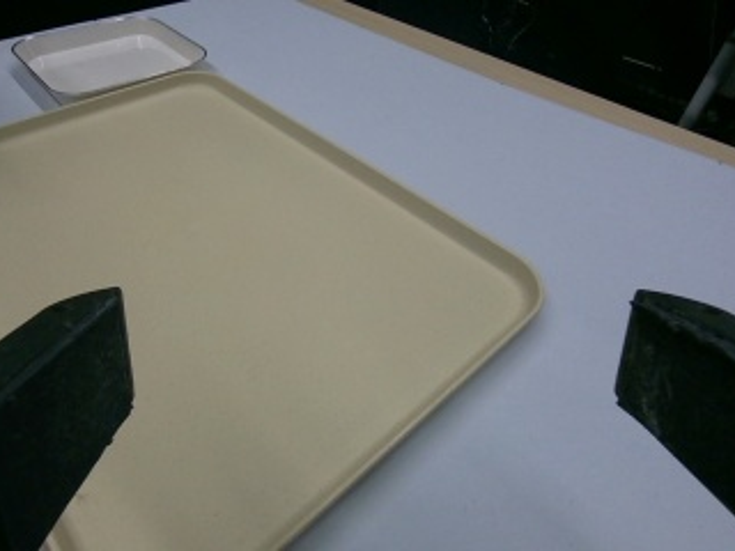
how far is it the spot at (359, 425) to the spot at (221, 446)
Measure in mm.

~62mm

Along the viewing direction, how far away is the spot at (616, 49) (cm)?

~148.6cm

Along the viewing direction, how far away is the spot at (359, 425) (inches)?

~9.0in

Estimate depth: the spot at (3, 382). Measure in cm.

~5.7cm

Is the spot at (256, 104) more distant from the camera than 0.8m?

No

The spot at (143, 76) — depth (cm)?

~44.1cm

